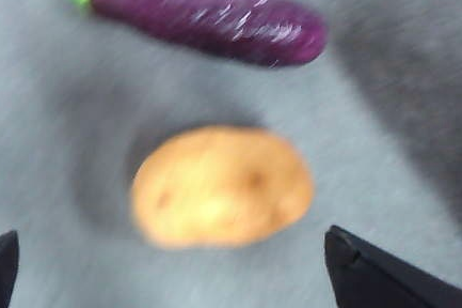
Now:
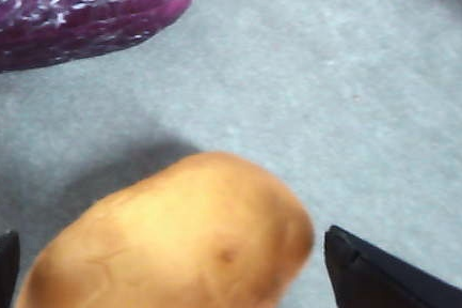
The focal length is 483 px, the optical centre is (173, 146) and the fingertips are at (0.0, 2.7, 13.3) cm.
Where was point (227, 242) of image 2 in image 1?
[261, 171]
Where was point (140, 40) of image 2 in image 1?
[275, 65]
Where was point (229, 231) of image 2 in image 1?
[265, 168]
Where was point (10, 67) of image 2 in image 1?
[198, 50]
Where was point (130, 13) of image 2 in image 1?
[276, 47]
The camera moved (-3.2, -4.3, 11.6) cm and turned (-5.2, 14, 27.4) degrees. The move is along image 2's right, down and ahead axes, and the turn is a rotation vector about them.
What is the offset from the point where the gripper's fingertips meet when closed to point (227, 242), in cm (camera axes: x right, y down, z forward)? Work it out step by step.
In image 1: (261, 171)
Lens distortion: small
With the camera's turn undone = (261, 171) rotated by (5.2, -14, -27.4) degrees = (138, 113)
Disparity in y = 113 - 242 = -129 px
Pixels from centre = 113 - 146 = -33 px
Depth = (focal length * move down - pixels from centre * move ahead) / disparity = (483 * (-4.3) - (-33) * 11.6) / (-129) = (-2076.9 - (-382.8)) / (-129) = -1694.1 / (-129) = 13.1 cm
Right of the camera = (x - centre x) * depth / focal length = (227 - 173) * 13.1 / 483 = 1.5 cm
Down from the camera = (y - centre y) * depth / focal length = (242 - 146) * 13.1 / 483 = 2.6 cm
From the fingertips = (right, down, depth) - fingertips = (1.5, 2.6, 13.1) - (0.0, 2.7, 13.3) = (1.5, -0.1, -0.2) cm
Between the fingers? yes
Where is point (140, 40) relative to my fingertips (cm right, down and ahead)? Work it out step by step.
In image 1: (275, 65)
Lens distortion: small
With the camera's turn undone = (275, 65) rotated by (5.2, -14, -27.4) degrees = (101, 11)
Disparity in x = 101 - 140 = -39 px
Pixels from centre = 101 - 173 = -72 px
Depth = (focal length * move right - pixels from centre * move ahead) / disparity = (483 * (-3.2) - (-72) * 11.6) / (-39) = (-1545.6 - (-835.2)) / (-39) = -710.4 / (-39) = 18.2 cm
Right of the camera = (x - centre x) * depth / focal length = (140 - 173) * 18.2 / 483 = -1.2 cm
Down from the camera = (y - centre y) * depth / focal length = (40 - 146) * 18.2 / 483 = -4.0 cm
From the fingertips = (right, down, depth) - fingertips = (-1.2, -4.0, 18.2) - (0.0, 2.7, 13.3) = (-1.2, -6.7, 4.9) cm
Between the fingers? no
